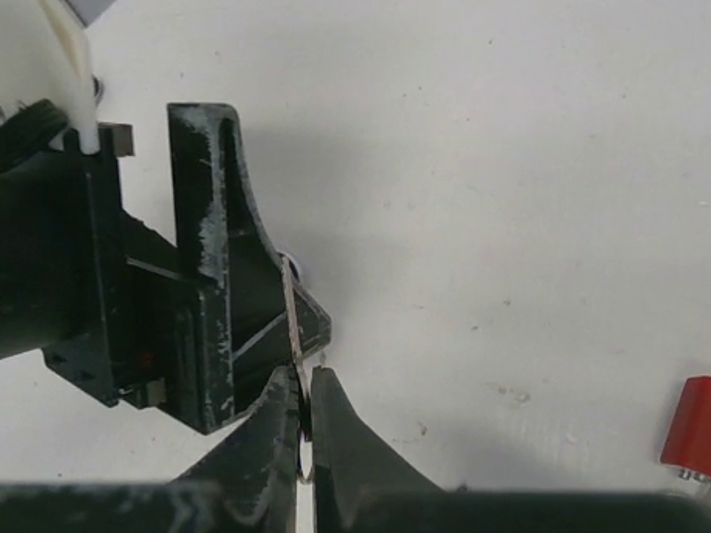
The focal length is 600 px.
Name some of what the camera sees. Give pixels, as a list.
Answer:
- key (291,315)

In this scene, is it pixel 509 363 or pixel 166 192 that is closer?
pixel 509 363

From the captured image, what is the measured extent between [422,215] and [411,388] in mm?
80

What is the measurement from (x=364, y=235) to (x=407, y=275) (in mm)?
32

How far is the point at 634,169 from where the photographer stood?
253mm

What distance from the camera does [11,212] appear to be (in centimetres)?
16.5

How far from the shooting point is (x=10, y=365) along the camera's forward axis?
14.01 inches

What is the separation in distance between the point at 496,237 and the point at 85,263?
16.7cm

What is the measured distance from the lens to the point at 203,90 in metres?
0.373

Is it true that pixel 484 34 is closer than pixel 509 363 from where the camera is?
No

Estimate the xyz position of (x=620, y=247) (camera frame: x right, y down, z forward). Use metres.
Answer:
(0.103, -0.007, 0.243)

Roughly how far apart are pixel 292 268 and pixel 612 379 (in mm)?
151

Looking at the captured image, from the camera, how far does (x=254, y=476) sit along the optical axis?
0.079 metres

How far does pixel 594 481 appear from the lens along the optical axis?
0.707ft

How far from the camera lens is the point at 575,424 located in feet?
0.738

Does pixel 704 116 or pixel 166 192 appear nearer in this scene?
pixel 704 116

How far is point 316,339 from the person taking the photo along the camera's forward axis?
0.807ft

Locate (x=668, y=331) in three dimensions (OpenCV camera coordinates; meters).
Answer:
(0.114, 0.024, 0.225)
